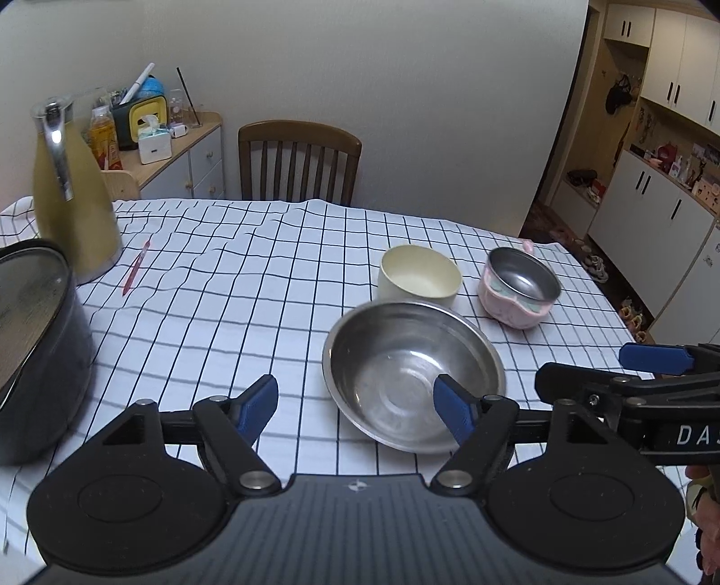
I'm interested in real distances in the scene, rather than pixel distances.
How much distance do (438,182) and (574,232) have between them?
1950 millimetres

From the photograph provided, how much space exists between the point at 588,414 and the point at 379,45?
3.870ft

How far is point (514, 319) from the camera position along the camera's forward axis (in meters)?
0.42

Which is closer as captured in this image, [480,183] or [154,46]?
[154,46]

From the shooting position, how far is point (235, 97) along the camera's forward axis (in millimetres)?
975

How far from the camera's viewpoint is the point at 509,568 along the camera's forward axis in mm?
34

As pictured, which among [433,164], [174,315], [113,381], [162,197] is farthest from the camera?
[433,164]

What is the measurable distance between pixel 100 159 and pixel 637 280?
2755 millimetres

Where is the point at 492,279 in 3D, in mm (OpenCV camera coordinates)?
(181, -28, 425)

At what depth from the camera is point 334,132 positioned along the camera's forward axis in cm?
101.8

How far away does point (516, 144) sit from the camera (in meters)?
1.10

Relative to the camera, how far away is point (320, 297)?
0.45m

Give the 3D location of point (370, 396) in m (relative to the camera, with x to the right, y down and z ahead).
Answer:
(0.015, 0.101, 0.348)

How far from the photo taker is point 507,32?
80.0 cm

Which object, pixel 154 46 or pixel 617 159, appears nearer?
pixel 154 46

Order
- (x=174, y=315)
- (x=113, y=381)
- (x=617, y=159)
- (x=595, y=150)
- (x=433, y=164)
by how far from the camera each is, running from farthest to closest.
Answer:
(x=595, y=150) → (x=617, y=159) → (x=433, y=164) → (x=174, y=315) → (x=113, y=381)

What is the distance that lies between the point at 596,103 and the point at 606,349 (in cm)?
291.8

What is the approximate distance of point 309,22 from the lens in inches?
31.89

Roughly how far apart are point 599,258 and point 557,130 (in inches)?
57.84

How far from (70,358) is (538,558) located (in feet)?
1.18

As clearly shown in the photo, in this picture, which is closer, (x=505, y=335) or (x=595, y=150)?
(x=505, y=335)

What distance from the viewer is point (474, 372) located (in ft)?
1.16

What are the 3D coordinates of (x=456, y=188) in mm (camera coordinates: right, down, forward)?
(394, -441, 1243)
